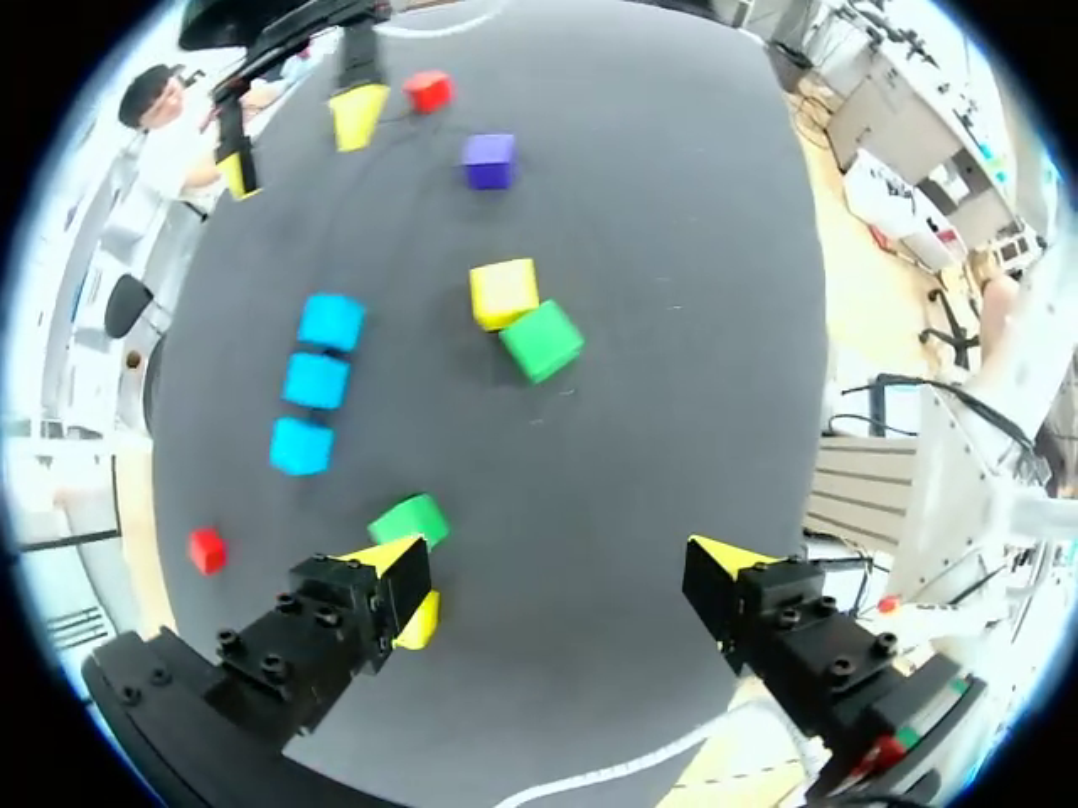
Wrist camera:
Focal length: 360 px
The green cube at 544,340 is roughly 3.5 cm across.
The depth of the green cube at 544,340 is 18.1 cm.
The segment joining the green cube at 544,340 and the yellow cube at 502,287 has a length of 3.9 cm.
